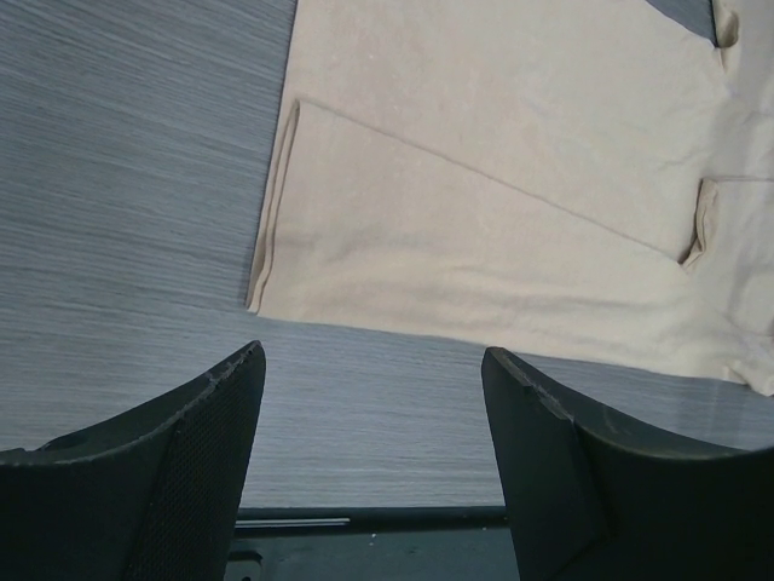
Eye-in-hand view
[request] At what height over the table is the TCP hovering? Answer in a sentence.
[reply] The fingertips are 17.6 centimetres off the table.
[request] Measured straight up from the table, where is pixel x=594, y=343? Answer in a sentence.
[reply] Measured up from the table, pixel x=594, y=343 is at 0.0 centimetres.
